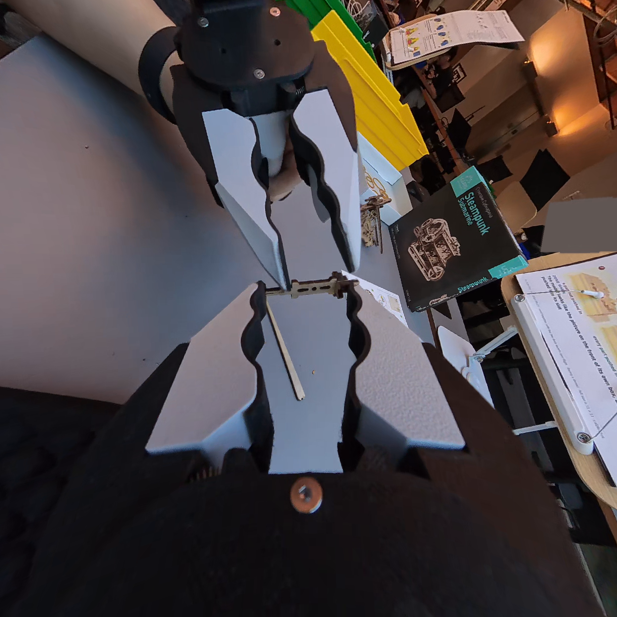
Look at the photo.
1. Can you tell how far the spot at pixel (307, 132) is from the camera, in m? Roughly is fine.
The spot at pixel (307, 132) sits about 0.15 metres away.
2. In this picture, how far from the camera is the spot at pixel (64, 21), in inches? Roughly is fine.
Estimated at 8 inches.
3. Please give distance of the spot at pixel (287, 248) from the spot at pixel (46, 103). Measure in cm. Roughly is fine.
approx 22 centimetres
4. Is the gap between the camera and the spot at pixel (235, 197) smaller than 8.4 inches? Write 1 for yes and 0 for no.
1
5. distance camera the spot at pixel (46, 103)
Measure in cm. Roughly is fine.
I'd say 20 centimetres.
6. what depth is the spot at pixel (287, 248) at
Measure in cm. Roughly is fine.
It's about 32 centimetres away.
